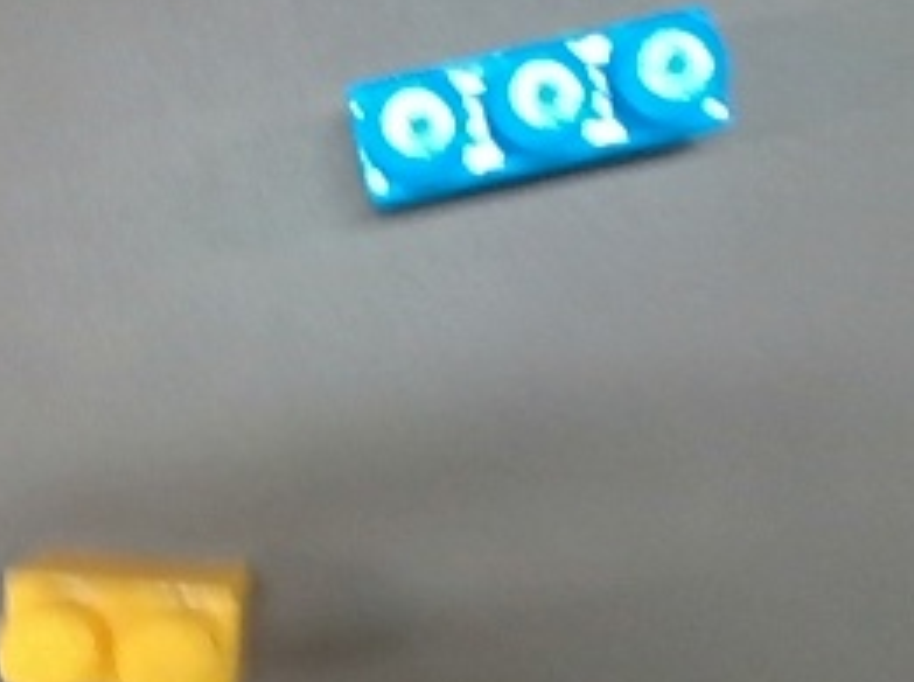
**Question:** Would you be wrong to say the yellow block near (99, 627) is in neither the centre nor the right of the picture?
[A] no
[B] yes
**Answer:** A

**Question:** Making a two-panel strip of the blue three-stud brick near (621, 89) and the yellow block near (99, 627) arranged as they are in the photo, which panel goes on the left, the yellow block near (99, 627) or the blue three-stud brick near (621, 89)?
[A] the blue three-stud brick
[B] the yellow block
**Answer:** B

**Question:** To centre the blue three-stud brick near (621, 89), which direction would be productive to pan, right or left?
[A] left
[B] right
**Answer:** B

